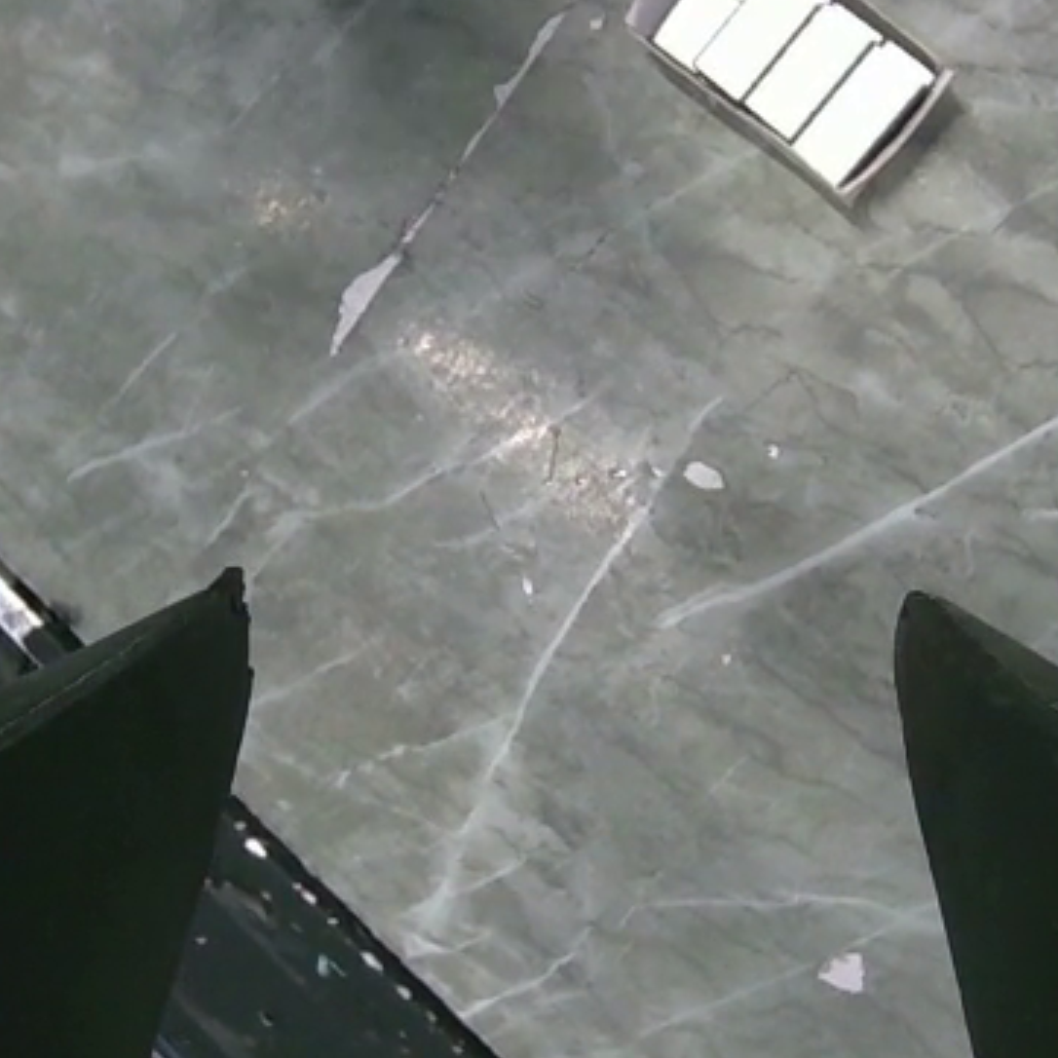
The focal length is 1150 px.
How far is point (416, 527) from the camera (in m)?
0.259
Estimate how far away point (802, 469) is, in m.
0.233
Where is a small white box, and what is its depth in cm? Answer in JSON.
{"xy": [837, 39], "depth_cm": 21.4}
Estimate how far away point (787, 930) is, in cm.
24.0
